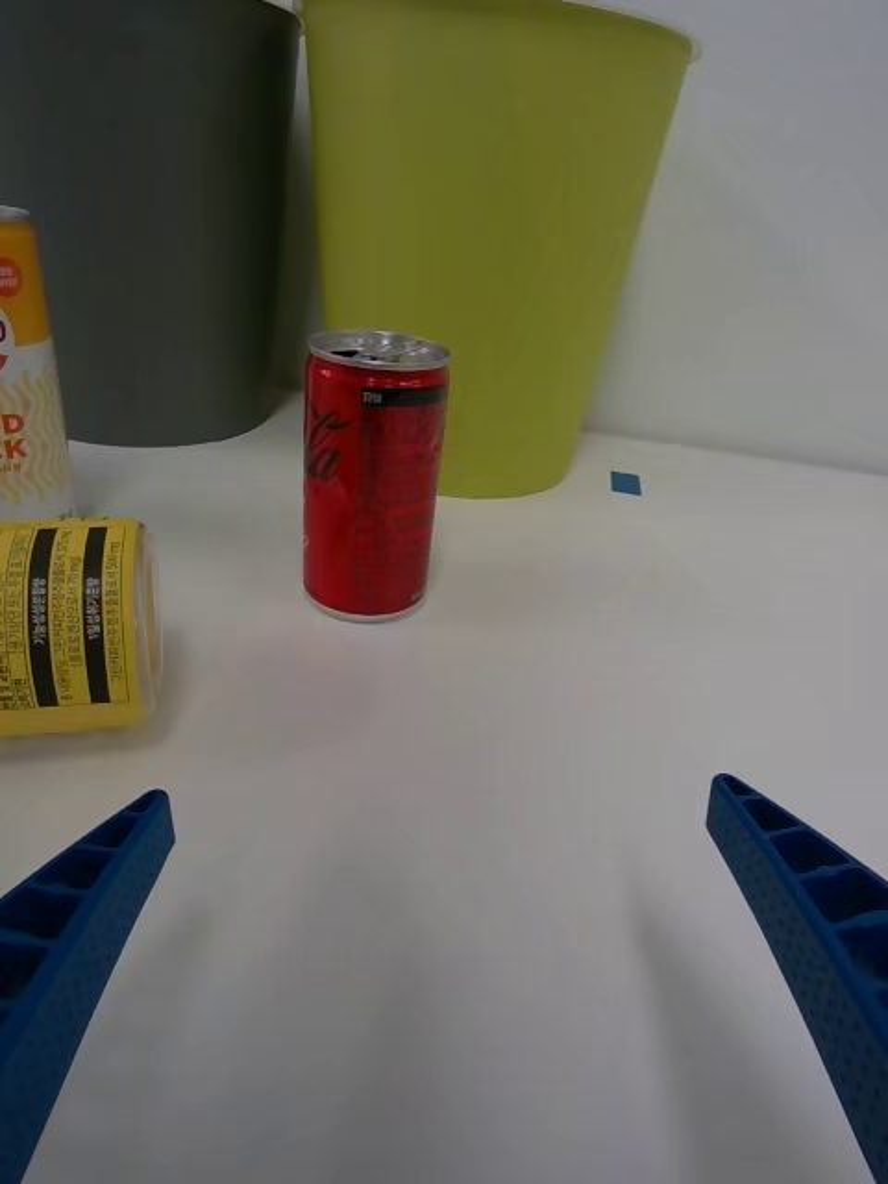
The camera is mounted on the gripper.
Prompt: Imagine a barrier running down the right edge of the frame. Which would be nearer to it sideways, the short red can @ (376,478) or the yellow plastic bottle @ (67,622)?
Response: The short red can.

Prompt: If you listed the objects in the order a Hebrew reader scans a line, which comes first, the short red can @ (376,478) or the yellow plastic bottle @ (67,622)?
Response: The short red can.

